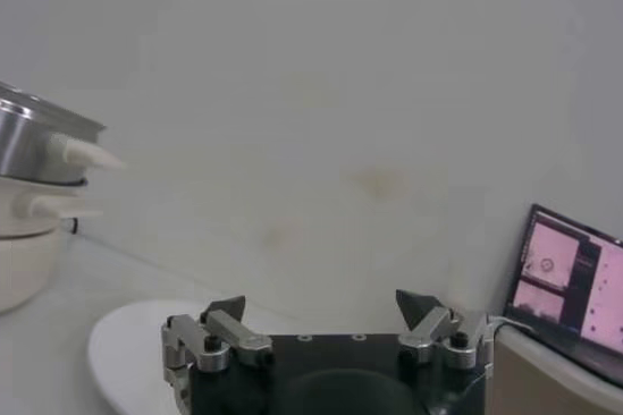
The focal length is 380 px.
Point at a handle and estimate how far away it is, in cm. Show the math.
Position in the image: (80, 153)
Endpoints: (49, 144), (124, 167)
Span in pixels = sqrt((124 - 49)^2 + (167 - 144)^2) = 78 px
Physical span ≈ 8.0 cm
Depth = focal length * physical span / span in pixels = 380 * 8.0 / 78 = 39.0 cm
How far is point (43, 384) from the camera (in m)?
0.316
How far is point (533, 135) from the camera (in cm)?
78.3
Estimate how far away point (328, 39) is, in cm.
72.8
